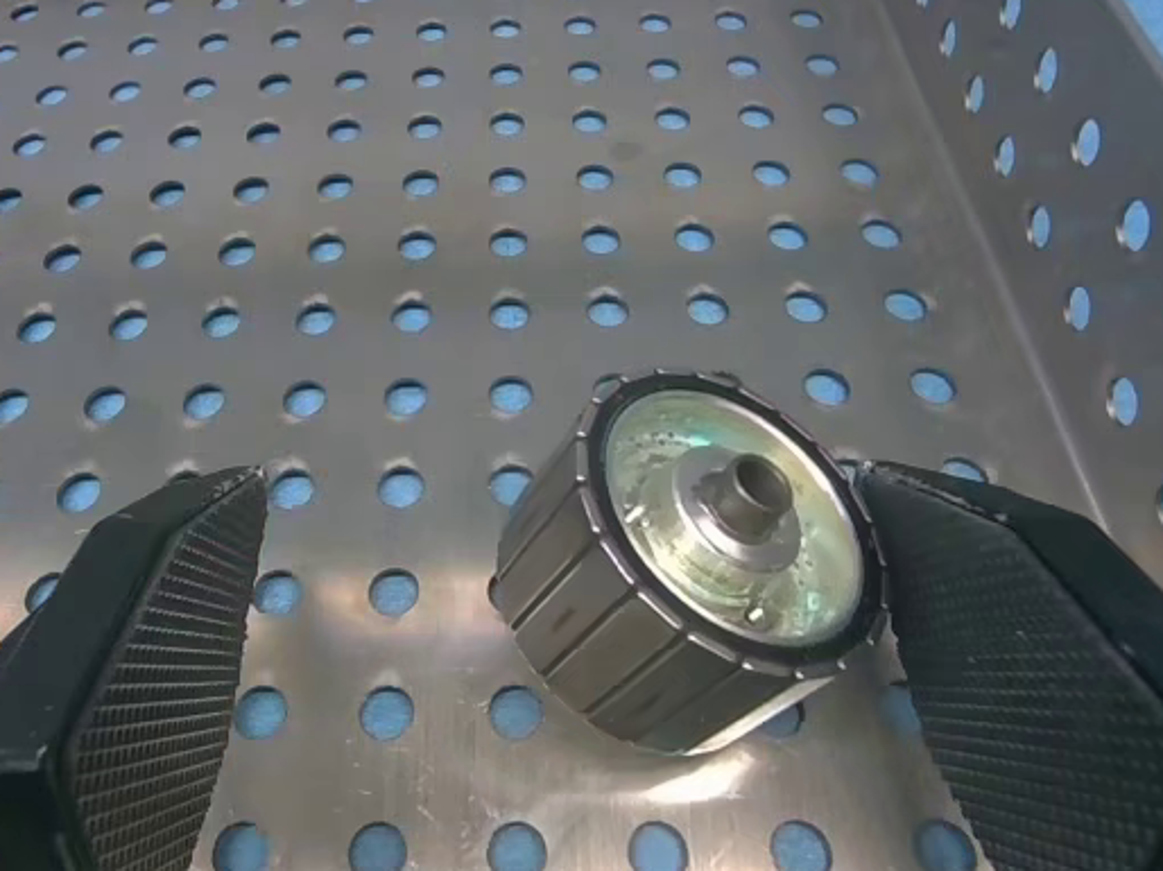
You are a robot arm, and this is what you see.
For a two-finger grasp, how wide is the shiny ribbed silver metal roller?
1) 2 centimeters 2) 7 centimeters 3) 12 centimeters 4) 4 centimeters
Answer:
4
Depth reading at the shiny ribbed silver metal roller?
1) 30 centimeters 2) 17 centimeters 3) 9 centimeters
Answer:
3
